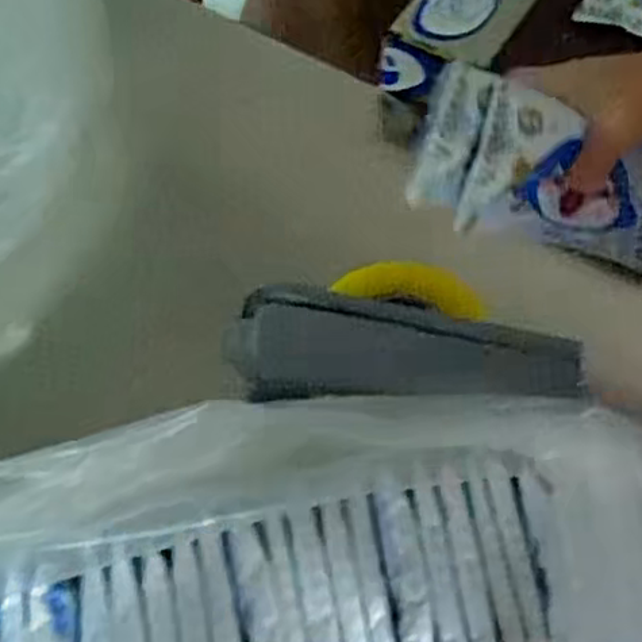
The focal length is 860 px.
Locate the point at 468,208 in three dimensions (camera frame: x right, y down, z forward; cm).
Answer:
(8.1, -6.2, 46.7)

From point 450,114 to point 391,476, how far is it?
0.227 metres

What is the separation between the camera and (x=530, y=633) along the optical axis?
20.82 inches

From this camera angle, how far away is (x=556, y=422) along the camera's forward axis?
0.535 m

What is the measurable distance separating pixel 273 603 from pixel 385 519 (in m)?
0.085

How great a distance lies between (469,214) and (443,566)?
21.8cm

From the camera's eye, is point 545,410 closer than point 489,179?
No

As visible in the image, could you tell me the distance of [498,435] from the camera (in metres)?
0.536

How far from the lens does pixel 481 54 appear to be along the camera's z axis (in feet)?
2.498

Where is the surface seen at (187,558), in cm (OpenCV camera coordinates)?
(-8.0, 14.2, 53.7)

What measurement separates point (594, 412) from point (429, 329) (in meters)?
0.129

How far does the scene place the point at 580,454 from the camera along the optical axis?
51.7cm

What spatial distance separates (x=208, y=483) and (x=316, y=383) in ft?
0.362

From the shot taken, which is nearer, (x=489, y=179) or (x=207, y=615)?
(x=489, y=179)

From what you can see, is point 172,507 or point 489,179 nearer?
point 489,179

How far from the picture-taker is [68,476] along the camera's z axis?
534mm

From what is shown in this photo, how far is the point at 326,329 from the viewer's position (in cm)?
61.8

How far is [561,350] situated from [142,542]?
303mm

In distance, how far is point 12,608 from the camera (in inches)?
21.07

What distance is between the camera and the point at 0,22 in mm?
838

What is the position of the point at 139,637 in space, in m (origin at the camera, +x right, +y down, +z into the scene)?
(-0.107, 0.187, 0.533)
